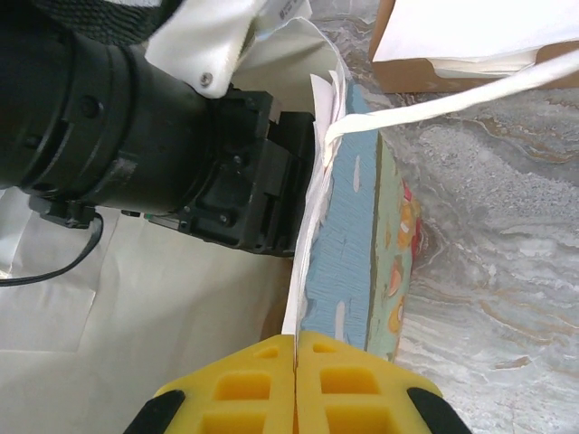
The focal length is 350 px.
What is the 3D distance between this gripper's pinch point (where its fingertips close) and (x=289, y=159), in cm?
7.8

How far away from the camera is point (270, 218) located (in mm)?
144

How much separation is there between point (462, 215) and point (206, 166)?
0.847 feet

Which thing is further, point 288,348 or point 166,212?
point 166,212

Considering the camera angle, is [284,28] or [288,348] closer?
[288,348]

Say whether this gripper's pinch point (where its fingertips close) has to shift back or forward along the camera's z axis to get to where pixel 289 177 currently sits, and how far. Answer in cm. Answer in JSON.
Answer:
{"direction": "forward", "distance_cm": 5.7}

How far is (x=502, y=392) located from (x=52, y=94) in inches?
12.66

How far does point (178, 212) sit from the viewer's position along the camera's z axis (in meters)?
0.15

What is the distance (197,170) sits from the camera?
136 mm

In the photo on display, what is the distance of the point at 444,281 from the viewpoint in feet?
1.00

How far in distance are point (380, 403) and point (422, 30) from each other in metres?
0.37

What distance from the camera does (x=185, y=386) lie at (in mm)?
66

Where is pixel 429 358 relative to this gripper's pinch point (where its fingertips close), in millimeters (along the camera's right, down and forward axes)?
(114, 82, 198)

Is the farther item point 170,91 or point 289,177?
point 289,177

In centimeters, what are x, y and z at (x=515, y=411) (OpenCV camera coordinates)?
(16.3, 14.1, 25.4)

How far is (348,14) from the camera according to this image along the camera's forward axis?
18.43 inches

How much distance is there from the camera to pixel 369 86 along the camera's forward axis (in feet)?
1.35

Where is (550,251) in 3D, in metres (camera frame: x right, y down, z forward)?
(0.204, 0.027, 0.275)

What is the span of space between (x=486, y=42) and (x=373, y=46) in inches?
4.09

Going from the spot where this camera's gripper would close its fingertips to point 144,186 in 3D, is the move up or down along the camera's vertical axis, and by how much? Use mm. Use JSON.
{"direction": "up", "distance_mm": 46}

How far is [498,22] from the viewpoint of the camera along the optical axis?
306 mm

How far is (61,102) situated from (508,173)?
1.092ft

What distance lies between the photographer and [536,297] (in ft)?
0.88

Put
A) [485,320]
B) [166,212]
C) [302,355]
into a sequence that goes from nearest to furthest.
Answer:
[302,355], [166,212], [485,320]

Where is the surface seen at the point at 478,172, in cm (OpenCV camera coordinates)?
(17.1, -4.1, 32.1)

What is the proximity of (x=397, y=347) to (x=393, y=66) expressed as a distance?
0.860 feet

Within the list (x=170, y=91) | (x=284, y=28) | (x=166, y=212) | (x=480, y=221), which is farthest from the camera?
(x=480, y=221)
